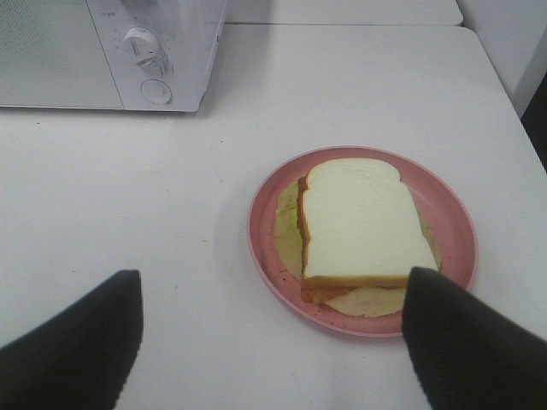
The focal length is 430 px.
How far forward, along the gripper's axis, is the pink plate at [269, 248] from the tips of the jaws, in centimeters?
26.1 cm
